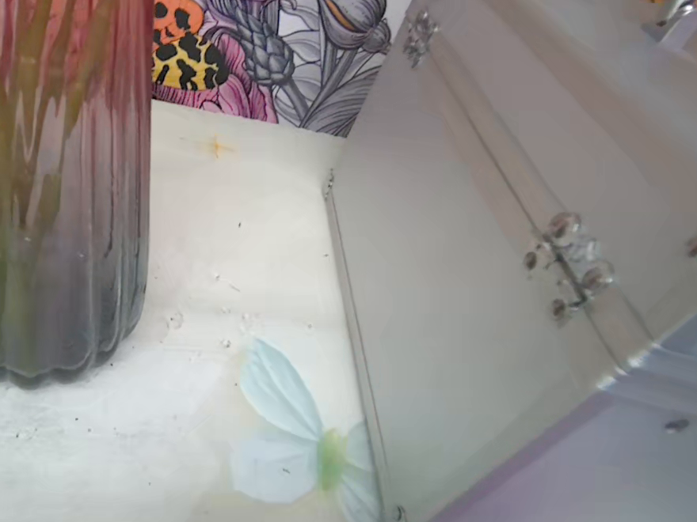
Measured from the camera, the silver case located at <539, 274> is 20.0 centimeters away.
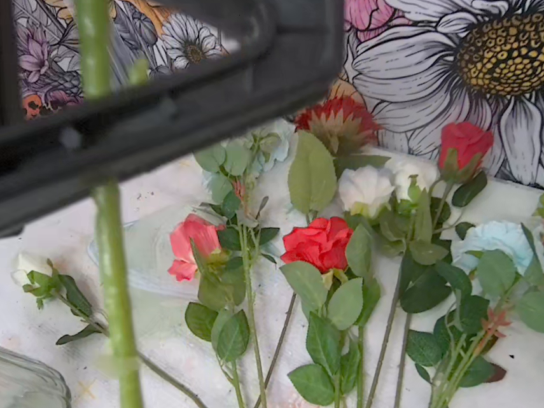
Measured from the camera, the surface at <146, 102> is 7.0 centimeters away.
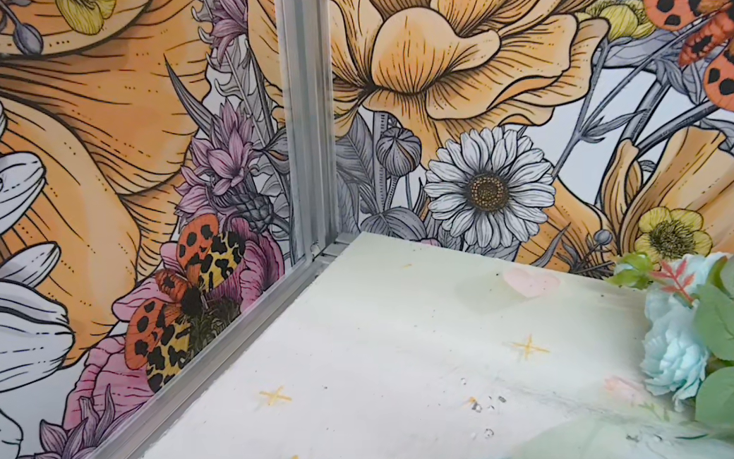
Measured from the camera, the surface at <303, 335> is 37.9 centimeters away.
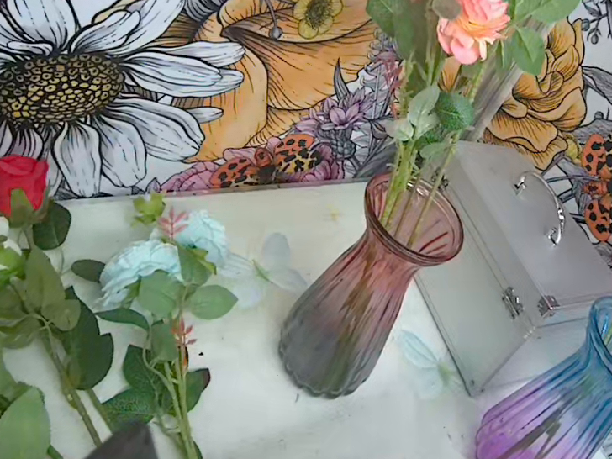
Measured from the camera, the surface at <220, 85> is 64.6 centimeters away.
